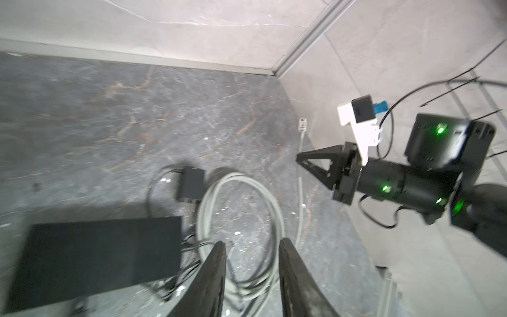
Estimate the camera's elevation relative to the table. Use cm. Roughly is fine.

The lens's height over the table is 30 cm.

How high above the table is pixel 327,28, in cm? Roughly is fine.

Pixel 327,28 is 19 cm above the table.

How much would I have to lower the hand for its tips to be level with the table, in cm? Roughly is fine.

To bring its tips level with the table, the hand must descend 21 cm.

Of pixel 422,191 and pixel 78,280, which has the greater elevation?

The one that's higher is pixel 422,191.

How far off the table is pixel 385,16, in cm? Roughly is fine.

Pixel 385,16 is 31 cm above the table.

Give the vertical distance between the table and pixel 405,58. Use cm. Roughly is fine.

Pixel 405,58 is 29 cm above the table.

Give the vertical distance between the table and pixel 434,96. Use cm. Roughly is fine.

Pixel 434,96 is 30 cm above the table.

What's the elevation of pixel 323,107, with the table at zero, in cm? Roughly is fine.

Pixel 323,107 is 7 cm above the table.

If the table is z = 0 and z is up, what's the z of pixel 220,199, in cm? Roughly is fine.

Pixel 220,199 is 0 cm above the table.

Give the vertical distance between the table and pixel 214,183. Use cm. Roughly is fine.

Relative to the table, the height of pixel 214,183 is 0 cm.

